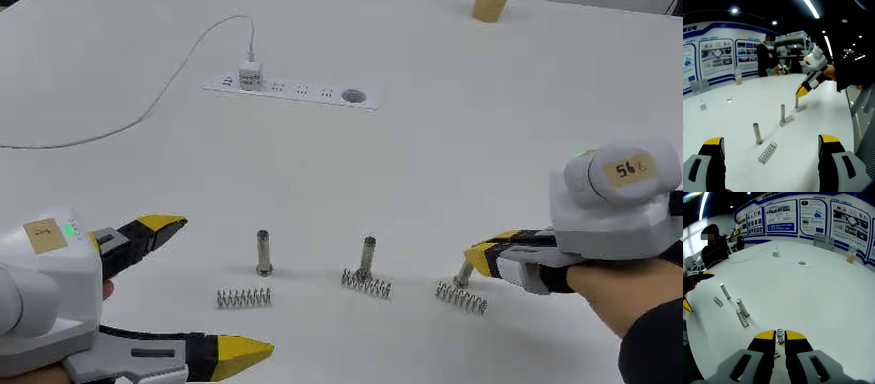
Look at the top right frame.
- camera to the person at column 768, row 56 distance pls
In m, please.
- 1.426 m.
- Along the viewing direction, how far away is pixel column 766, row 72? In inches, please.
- 58.9 in.
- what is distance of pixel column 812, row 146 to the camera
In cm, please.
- 16.0 cm.
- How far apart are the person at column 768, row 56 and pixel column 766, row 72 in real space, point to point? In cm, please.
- 31.2 cm.
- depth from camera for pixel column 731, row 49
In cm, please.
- 173.4 cm.
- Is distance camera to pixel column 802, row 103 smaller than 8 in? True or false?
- False.
